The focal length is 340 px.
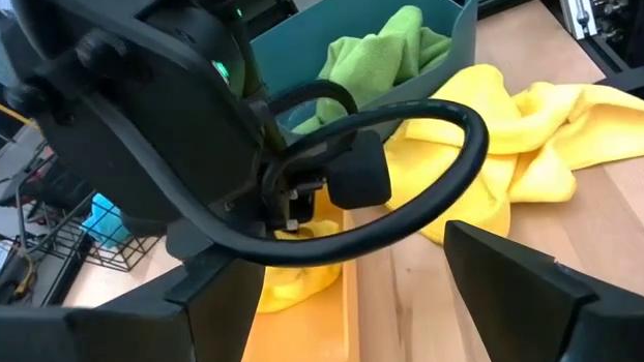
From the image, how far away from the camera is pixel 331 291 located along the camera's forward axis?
1.058 feet

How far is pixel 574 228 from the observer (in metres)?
0.259

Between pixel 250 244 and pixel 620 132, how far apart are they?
1.100 ft

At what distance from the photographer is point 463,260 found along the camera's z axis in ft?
0.310

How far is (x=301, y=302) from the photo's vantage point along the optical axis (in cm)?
32.9

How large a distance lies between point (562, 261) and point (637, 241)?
0.049m

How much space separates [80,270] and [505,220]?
1.971ft

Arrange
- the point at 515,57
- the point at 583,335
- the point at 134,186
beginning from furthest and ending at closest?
1. the point at 515,57
2. the point at 134,186
3. the point at 583,335

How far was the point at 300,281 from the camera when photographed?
12.69 inches

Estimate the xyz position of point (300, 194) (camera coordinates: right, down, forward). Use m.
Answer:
(-0.015, 0.010, 0.235)

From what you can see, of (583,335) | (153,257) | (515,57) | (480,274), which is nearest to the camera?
(583,335)

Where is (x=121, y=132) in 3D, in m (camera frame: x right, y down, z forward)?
(-0.062, -0.015, 0.103)

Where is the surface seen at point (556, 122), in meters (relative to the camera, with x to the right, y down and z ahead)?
(0.195, -0.049, 0.275)

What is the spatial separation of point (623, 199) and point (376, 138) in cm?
20.3

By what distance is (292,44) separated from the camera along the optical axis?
453 mm

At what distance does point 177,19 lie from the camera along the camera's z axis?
120 mm

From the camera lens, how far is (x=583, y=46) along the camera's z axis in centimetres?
36.1

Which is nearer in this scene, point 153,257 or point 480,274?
point 480,274

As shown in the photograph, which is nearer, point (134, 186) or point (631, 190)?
point (134, 186)

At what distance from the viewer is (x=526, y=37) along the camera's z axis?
404mm

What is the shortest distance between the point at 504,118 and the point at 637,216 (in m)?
0.120

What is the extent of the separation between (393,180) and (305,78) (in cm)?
23.2

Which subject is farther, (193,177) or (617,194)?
(617,194)
